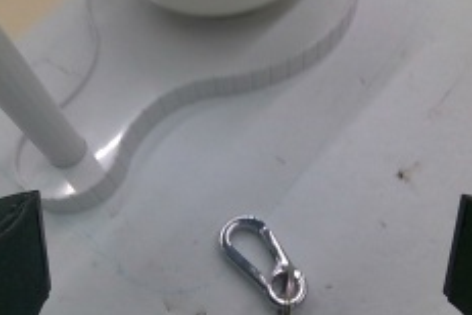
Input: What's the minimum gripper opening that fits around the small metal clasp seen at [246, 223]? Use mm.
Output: 20 mm.
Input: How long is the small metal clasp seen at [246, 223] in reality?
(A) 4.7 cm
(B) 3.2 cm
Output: (A) 4.7 cm
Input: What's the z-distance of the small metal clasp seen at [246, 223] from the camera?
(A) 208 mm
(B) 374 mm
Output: (A) 208 mm
